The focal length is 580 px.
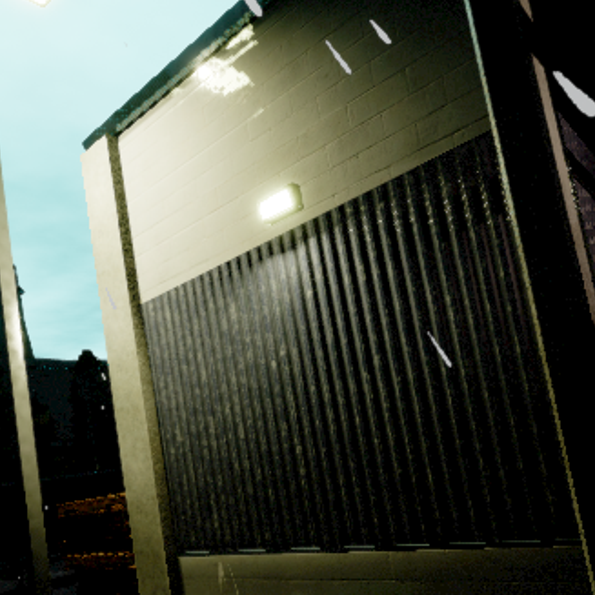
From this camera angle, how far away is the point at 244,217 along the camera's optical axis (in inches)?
279

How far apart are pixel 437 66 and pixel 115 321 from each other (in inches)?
202

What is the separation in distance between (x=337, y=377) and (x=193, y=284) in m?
2.52

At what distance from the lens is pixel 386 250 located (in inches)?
230

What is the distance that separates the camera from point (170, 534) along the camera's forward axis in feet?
23.9

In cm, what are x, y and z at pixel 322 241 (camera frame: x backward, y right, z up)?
(-633, 26, 56)

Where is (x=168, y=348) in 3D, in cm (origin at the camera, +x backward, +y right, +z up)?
(-774, -174, -70)

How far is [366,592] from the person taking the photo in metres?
5.48

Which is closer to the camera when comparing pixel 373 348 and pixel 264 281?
pixel 373 348

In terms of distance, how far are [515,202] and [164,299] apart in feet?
18.3

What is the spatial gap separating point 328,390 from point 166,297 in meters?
2.91

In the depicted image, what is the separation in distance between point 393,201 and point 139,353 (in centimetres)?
404

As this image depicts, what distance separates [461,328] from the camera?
5272mm

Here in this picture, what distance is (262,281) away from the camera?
6.80 metres

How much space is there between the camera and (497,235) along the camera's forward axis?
5.19 metres

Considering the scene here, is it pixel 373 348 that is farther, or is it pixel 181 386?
pixel 181 386

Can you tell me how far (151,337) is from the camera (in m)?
7.98

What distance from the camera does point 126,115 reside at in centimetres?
854

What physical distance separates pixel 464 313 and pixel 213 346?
320 cm

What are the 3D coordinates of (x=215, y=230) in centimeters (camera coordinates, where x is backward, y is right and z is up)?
(-738, -102, 79)

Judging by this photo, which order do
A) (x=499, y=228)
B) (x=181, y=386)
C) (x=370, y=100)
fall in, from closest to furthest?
(x=499, y=228)
(x=370, y=100)
(x=181, y=386)

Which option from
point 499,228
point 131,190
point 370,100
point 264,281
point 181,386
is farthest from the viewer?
point 131,190

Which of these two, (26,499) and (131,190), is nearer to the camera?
(26,499)
